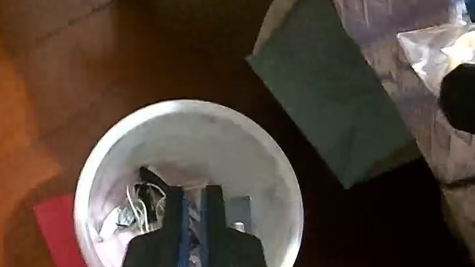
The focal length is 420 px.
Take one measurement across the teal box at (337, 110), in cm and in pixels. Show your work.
Real size: about 28.1 cm
Edge pixels: (271, 3), (377, 176)
Size in pixels = sqrt((377 - 271)^2 + (176 - 3)^2) = 203 px
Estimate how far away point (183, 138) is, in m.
0.39
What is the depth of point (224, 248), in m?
0.10
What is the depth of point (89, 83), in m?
0.54
